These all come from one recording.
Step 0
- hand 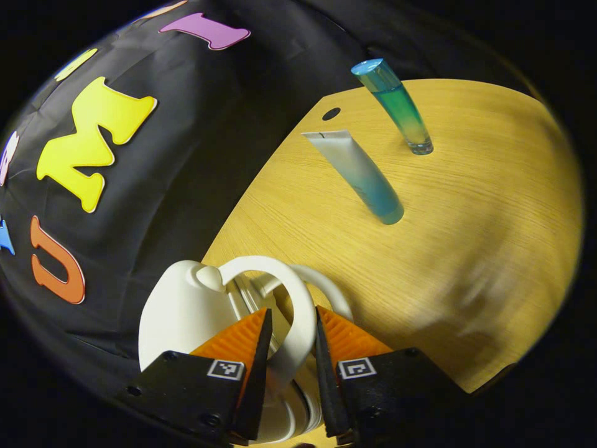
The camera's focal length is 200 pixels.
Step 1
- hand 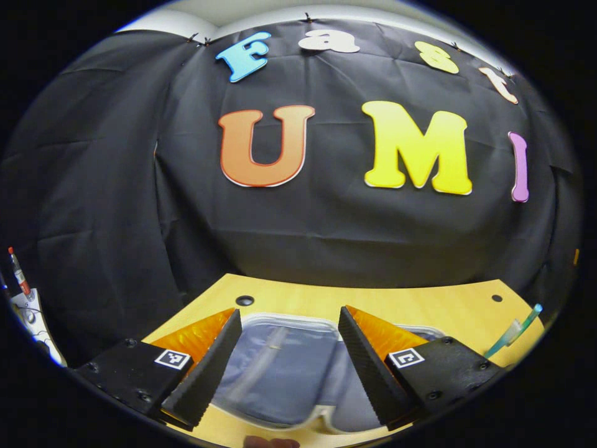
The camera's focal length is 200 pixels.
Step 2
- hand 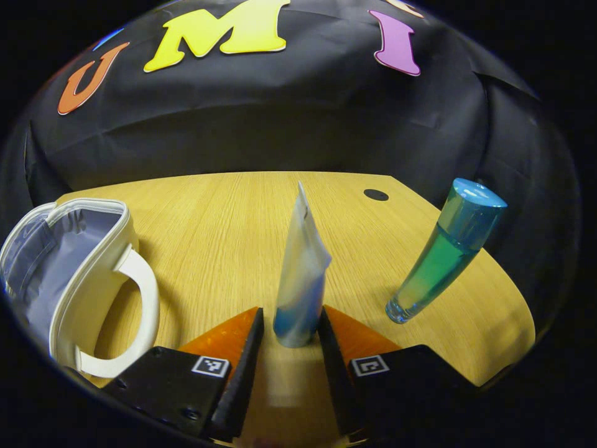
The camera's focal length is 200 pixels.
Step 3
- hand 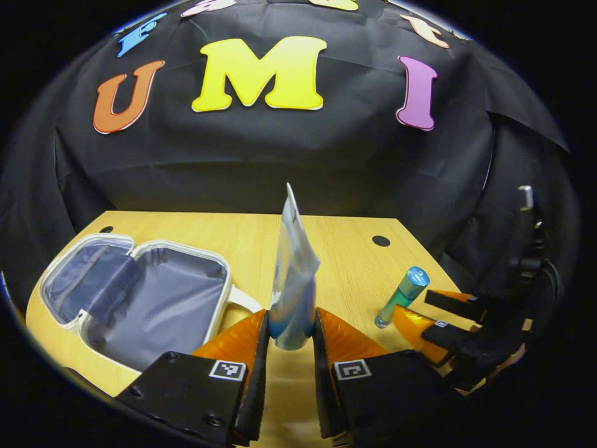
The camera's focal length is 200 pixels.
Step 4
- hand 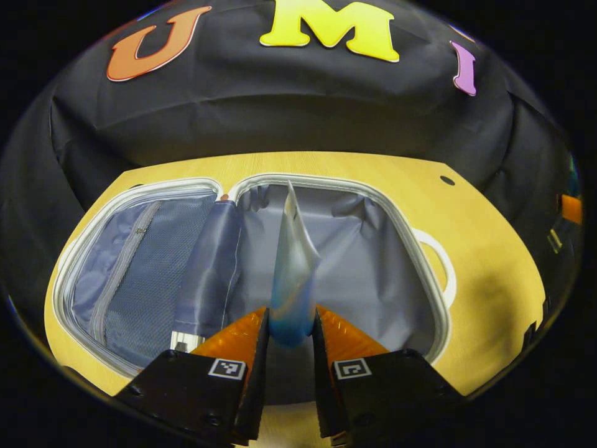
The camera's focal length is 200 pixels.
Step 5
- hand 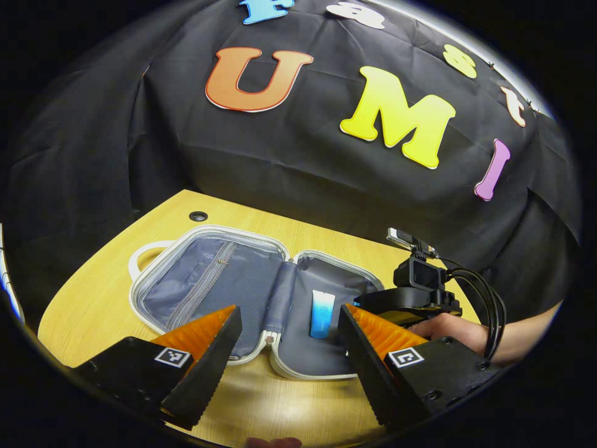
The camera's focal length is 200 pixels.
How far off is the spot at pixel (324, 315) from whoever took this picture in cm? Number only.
29.6
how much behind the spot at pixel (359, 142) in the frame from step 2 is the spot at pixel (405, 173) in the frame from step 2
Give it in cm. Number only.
7.2
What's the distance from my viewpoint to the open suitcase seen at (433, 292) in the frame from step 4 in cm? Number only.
13.7
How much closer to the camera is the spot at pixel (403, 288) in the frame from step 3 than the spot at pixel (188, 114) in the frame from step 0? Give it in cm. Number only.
16.3
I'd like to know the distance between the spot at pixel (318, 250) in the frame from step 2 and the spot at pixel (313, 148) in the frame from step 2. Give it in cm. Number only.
40.8
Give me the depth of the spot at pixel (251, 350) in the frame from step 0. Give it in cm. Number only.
8.0
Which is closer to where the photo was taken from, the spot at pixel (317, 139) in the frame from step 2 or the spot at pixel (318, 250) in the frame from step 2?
spot at pixel (318, 250) in the frame from step 2
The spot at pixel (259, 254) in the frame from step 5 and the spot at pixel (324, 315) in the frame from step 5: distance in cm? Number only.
18.2
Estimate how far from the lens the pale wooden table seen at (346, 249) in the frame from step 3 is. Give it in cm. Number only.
47.1
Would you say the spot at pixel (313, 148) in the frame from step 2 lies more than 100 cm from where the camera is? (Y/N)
N
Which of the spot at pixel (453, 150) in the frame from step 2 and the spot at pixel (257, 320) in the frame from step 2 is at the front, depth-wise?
spot at pixel (257, 320) in the frame from step 2
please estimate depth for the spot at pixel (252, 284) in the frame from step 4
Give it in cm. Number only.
19.8
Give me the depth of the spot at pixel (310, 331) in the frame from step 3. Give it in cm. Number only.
11.1
